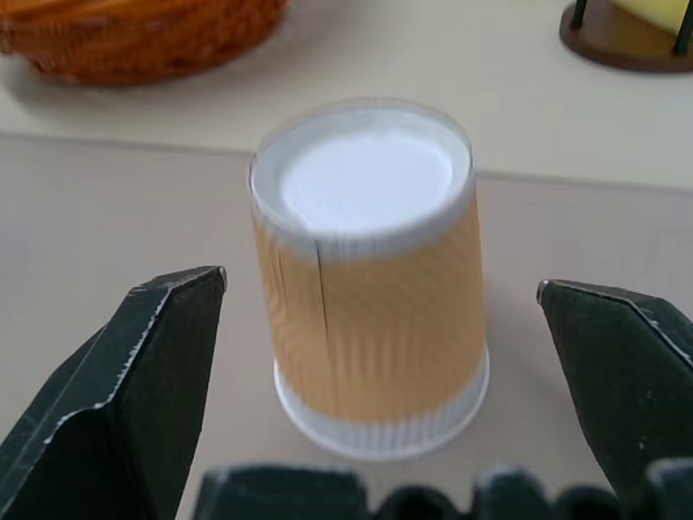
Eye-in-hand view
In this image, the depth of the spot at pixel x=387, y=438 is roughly 15.9 centimetres.
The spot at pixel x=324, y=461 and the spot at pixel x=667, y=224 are 17.3 centimetres apart.
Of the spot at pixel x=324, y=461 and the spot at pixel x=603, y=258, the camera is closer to the spot at pixel x=324, y=461.
